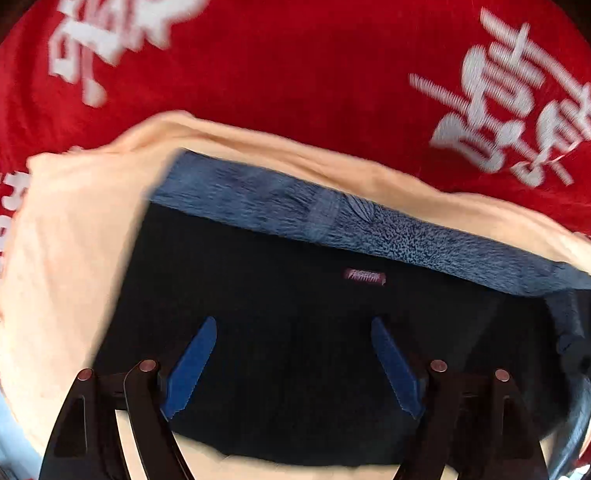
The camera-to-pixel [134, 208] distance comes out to 7.1 in.
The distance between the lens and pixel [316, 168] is 7.4 in.
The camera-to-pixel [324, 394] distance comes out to 5.0 in.
